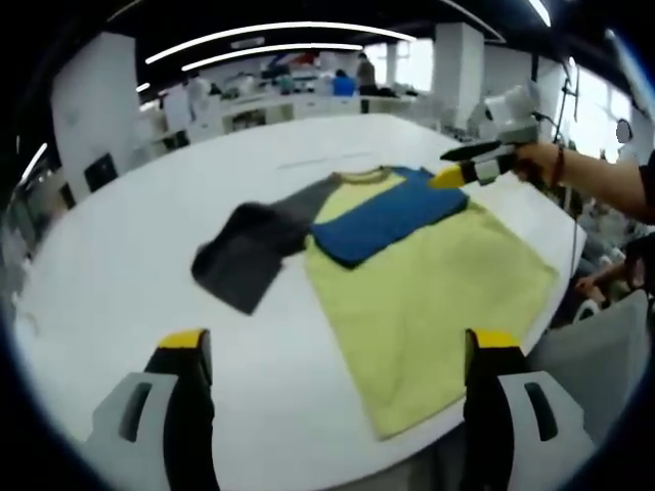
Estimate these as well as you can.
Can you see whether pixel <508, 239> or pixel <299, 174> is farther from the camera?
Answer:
pixel <299, 174>
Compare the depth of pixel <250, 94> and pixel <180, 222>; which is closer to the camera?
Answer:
pixel <180, 222>
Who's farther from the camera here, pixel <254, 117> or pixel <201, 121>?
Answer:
pixel <254, 117>
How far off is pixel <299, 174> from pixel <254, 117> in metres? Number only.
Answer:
4.769
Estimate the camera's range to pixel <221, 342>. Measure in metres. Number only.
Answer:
0.190
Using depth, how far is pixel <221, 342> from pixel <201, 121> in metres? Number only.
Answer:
2.328
